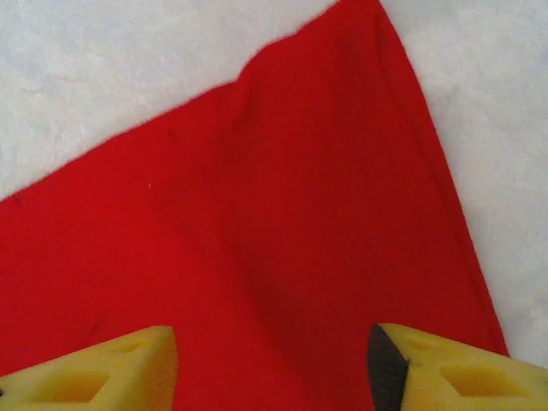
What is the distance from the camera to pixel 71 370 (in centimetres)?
7.0

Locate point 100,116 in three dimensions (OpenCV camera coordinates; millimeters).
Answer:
(-64, -33, 143)

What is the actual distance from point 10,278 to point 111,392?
13.3cm

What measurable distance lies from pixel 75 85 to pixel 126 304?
0.09 metres

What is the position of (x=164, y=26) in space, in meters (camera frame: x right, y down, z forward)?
(-0.037, -0.060, 0.129)

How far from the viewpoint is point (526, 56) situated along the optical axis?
0.10 meters

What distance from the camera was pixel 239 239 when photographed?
13.0cm

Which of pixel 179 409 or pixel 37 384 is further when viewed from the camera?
pixel 179 409

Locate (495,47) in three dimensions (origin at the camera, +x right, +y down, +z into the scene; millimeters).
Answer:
(59, -42, 104)

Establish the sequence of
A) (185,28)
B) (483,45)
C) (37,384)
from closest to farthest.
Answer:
(37,384) → (483,45) → (185,28)

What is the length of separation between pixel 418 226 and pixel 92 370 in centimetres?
8.9

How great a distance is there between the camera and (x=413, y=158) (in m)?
0.11

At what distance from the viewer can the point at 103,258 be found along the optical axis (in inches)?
5.82

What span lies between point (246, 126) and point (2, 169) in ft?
0.37

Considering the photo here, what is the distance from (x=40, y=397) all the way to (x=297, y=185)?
0.08 metres

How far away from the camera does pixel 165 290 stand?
143 millimetres

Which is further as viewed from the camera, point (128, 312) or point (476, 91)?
point (128, 312)

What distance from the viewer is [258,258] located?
0.13 metres

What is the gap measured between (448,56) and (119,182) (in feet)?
0.37

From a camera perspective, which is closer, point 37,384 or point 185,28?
point 37,384

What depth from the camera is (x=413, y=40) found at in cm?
10.9

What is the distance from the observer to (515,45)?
0.10 m

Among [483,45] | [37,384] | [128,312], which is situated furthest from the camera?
[128,312]
